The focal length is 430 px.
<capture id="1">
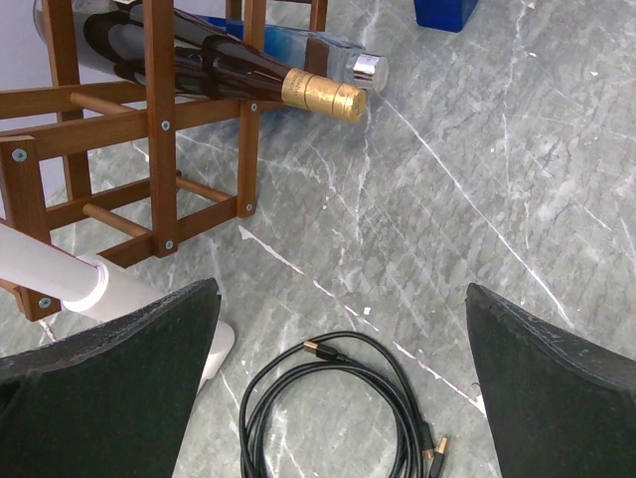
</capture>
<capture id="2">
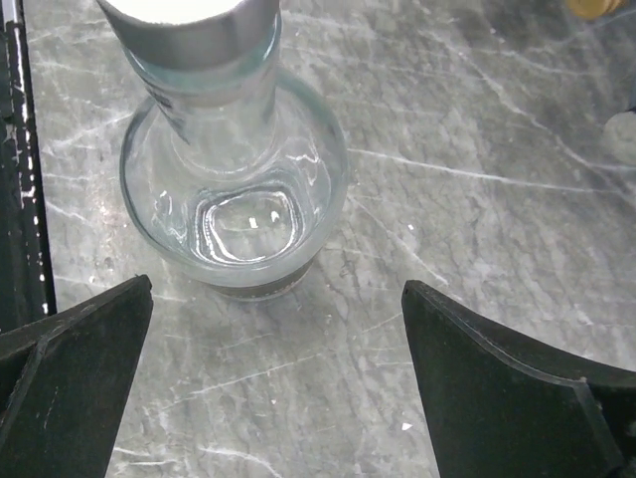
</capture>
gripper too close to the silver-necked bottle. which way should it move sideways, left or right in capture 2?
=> right
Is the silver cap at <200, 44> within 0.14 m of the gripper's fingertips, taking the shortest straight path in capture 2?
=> yes
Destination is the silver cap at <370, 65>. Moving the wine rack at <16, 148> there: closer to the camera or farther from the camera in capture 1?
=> farther
